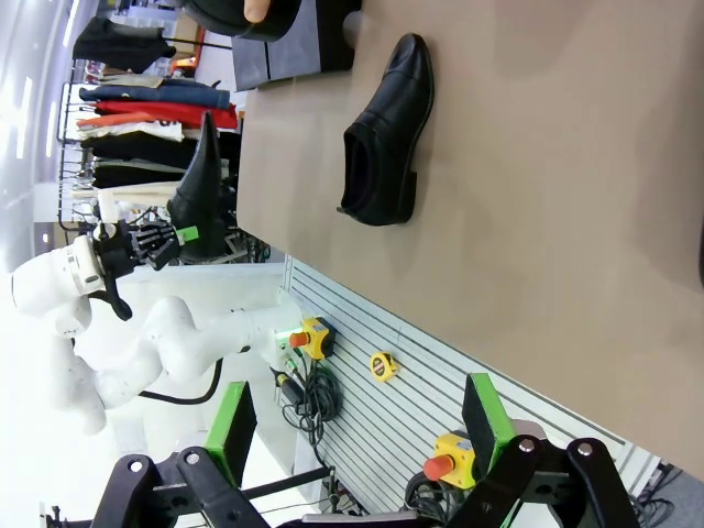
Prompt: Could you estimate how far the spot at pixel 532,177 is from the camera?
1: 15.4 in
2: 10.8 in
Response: 1

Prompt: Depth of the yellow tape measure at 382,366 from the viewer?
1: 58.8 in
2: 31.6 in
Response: 2

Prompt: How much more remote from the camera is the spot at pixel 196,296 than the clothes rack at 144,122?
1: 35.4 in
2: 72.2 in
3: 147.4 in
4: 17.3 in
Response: 4

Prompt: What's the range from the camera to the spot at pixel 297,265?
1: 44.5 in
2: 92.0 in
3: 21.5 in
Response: 1

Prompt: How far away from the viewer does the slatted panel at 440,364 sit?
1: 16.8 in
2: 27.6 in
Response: 2

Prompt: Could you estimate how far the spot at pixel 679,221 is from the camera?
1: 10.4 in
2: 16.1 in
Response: 1

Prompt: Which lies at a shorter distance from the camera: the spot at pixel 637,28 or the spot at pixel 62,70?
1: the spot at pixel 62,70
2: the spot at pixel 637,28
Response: 2

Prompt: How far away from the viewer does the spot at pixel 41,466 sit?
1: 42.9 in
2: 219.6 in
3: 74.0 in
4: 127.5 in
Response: 1

